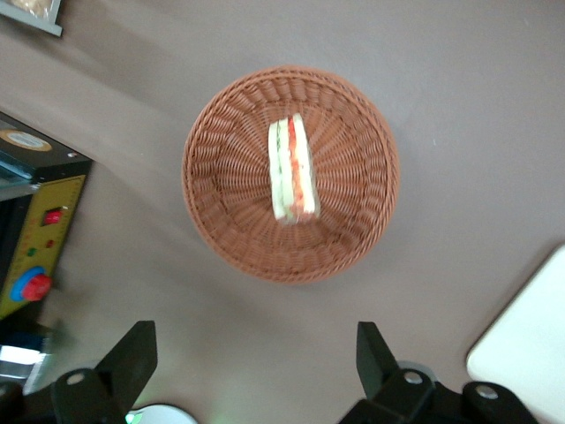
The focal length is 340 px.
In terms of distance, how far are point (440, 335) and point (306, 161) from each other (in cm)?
37.6

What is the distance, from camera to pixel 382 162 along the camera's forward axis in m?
0.452

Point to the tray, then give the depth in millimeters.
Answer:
(520, 353), 551 millimeters

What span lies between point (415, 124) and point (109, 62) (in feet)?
1.465

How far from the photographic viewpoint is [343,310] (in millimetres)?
563

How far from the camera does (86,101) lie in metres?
0.509

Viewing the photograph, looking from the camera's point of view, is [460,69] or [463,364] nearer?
[460,69]

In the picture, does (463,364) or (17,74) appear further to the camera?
(463,364)

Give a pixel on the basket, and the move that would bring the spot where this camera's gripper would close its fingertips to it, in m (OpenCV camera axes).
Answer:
[221,177], offset (-0.083, -0.111, 0.347)

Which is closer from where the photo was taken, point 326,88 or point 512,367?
point 326,88

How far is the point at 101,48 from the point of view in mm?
488

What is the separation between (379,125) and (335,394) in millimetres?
465

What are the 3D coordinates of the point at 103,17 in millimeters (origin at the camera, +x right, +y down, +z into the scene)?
(-254, -279, 477)

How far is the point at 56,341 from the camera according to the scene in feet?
2.054

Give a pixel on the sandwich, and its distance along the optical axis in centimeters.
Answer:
(293, 168), 41.3 centimeters

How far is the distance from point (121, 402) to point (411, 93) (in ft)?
1.584

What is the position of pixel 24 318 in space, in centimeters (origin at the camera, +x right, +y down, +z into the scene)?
(-46.8, 18.3, 61.1)

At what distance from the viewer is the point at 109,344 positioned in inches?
24.35

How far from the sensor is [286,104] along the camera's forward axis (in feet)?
1.562

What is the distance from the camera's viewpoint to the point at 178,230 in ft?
1.809
